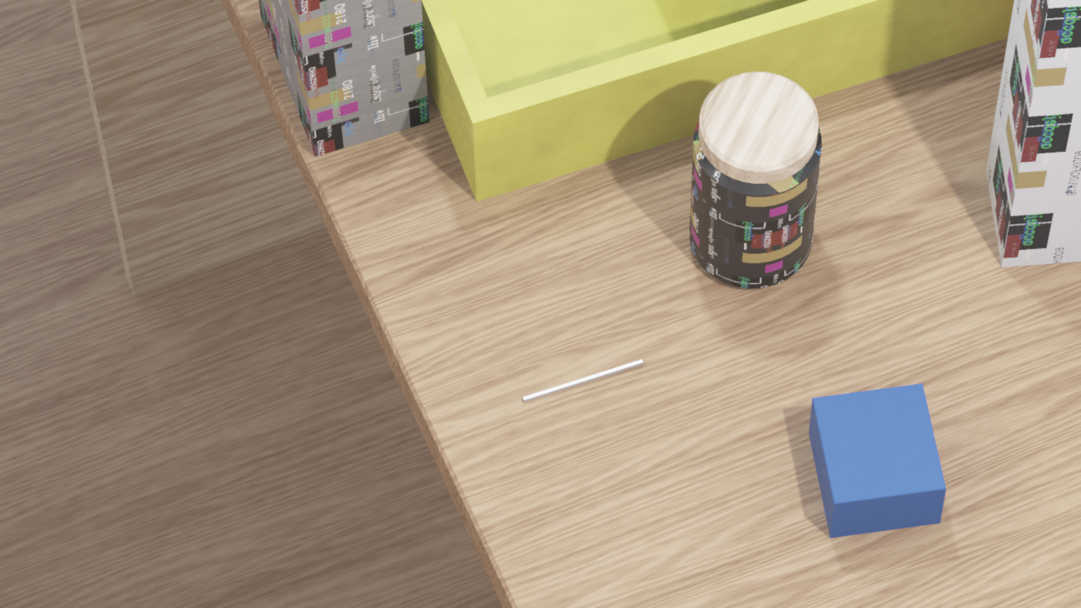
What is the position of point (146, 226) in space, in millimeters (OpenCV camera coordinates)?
(-307, -60, 2997)

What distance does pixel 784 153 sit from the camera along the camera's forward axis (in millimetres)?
1876

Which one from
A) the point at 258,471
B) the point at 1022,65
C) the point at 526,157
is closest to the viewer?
the point at 1022,65

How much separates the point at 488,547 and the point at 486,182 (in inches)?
8.01

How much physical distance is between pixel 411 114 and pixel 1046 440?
37.2cm

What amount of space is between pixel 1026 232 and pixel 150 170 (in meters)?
1.129

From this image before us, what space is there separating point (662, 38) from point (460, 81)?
0.147 m

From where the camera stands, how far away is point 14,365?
3.043m

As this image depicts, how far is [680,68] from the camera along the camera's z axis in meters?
1.961

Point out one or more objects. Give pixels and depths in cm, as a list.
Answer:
- jar (754, 180): 188.0 cm

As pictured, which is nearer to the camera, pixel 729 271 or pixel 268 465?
pixel 729 271

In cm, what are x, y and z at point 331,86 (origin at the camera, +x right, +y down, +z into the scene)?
(-10.7, -11.1, 196.4)

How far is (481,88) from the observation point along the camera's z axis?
76.64 inches

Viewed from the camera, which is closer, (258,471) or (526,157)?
(526,157)

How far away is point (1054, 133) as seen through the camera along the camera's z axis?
73.55 inches

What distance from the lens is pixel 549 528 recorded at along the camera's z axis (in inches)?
74.97

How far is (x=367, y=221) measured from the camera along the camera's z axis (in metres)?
1.995

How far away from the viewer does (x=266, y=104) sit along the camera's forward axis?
2.924 meters
